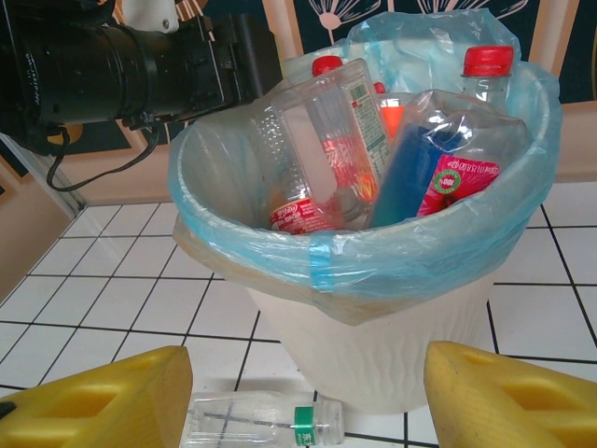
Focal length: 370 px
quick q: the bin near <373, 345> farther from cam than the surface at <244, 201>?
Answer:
nope
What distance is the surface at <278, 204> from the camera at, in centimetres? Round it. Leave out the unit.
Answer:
33
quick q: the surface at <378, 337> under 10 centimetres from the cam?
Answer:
nope
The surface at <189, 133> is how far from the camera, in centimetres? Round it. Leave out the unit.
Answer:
29
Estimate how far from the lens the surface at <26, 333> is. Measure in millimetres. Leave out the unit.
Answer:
594
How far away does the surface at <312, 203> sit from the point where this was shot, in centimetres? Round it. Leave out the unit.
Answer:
29
